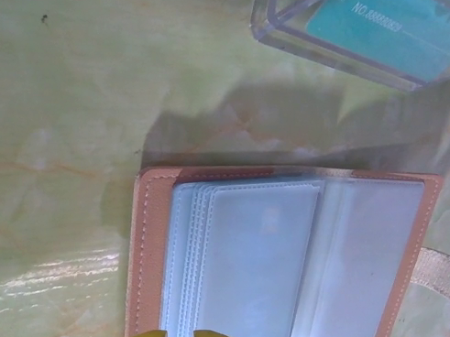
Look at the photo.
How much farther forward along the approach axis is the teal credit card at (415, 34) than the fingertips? Roughly 8.8 centimeters.
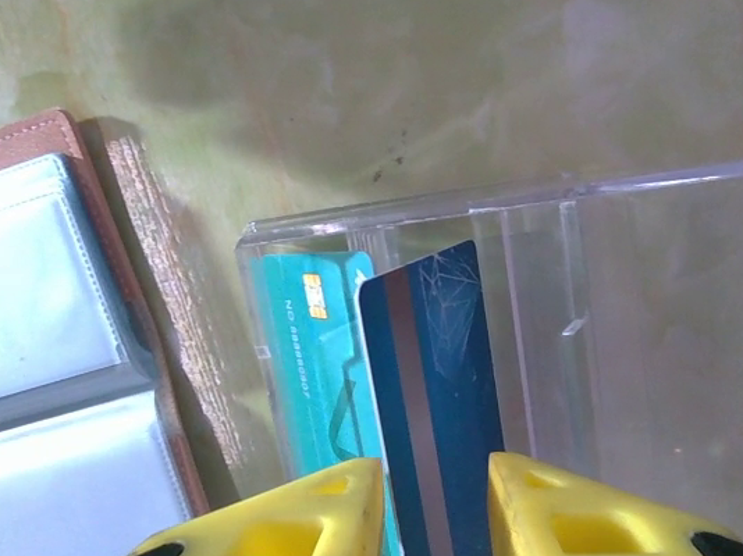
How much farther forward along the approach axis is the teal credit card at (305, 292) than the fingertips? Roughly 4.9 centimeters.
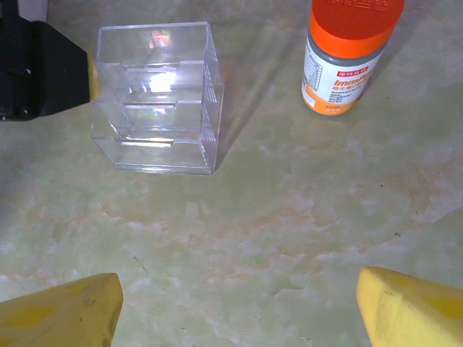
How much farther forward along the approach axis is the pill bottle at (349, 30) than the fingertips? Roughly 11.3 centimeters.
